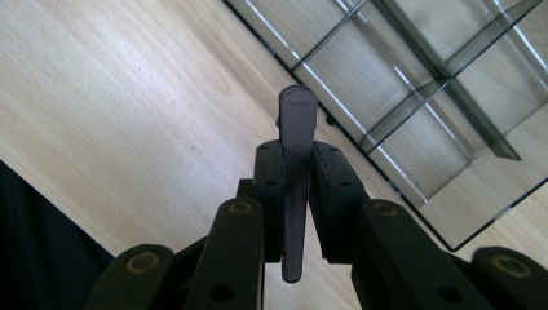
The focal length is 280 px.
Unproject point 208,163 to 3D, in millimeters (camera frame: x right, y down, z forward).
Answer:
(-41, 5, 176)

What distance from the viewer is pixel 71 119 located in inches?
6.74

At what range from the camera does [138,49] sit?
0.536 ft

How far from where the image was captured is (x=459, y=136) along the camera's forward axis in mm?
173

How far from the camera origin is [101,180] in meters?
0.179

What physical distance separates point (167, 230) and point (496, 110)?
0.221 meters

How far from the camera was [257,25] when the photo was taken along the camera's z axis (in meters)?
0.160

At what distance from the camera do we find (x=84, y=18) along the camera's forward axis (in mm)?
160

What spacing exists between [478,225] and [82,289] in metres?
0.283

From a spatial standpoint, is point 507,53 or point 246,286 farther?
point 507,53

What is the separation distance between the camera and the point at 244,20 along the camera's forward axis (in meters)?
0.159

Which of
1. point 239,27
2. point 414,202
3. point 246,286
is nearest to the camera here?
point 246,286

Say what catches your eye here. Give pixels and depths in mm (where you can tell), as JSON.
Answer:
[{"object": "clear divided box", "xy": [453, 116]}, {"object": "dark clip", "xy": [296, 122], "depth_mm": 90}]

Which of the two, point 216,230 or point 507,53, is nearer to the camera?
point 216,230

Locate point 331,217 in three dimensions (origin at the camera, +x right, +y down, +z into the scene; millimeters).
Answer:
(16, 17, 76)

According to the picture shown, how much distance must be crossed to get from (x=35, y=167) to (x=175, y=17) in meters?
0.129

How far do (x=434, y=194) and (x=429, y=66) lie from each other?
0.264 feet

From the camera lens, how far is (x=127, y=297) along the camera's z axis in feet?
0.157
